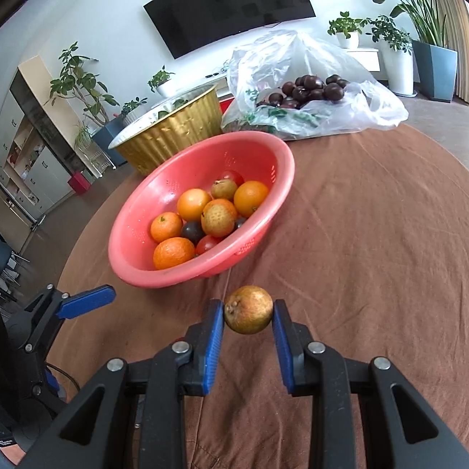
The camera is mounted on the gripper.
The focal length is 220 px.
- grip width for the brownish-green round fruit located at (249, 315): 2.6 cm
